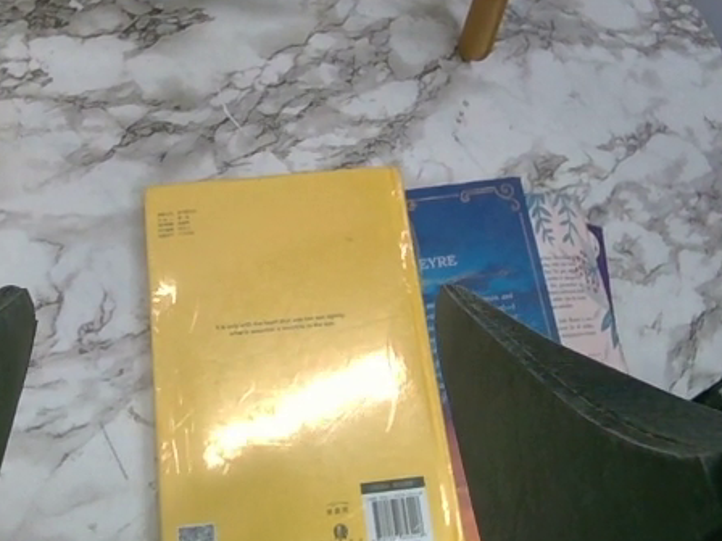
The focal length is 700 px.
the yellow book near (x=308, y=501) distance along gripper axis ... 3.1 centimetres
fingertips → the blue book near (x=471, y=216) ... 29.4 centimetres
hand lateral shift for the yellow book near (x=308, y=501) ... right: 2.9 centimetres
